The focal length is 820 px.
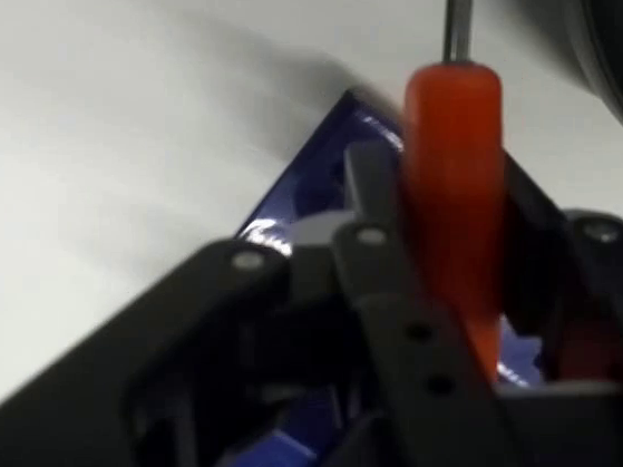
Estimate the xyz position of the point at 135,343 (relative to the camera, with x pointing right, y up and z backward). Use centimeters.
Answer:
(-2.1, -1.3, -10.1)

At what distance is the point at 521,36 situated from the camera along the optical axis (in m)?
0.294

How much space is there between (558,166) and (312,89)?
0.316ft

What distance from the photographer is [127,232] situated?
0.300 meters

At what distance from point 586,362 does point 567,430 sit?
0.057 ft

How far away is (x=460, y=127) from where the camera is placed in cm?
14.3

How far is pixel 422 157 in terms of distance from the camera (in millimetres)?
145

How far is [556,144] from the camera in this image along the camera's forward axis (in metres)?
0.303

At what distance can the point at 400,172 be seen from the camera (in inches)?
5.99

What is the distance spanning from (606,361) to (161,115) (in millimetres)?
220

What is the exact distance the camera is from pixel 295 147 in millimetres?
297

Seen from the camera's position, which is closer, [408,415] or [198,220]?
[408,415]

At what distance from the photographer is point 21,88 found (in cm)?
28.8

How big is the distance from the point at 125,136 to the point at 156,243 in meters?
0.041

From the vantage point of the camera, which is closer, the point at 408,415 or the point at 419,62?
the point at 408,415

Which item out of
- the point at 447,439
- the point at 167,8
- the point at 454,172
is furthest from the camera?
the point at 167,8

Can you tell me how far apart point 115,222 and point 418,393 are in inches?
8.99

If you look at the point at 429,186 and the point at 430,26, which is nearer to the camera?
the point at 429,186

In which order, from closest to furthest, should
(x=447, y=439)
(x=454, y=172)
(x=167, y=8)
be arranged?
(x=447, y=439), (x=454, y=172), (x=167, y=8)

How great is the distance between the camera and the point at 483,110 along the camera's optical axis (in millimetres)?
144

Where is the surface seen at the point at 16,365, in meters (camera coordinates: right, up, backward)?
(-0.110, -0.049, -0.308)

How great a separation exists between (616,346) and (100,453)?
0.061 meters

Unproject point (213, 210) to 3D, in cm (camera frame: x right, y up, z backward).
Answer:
(-3.6, 0.9, -30.0)
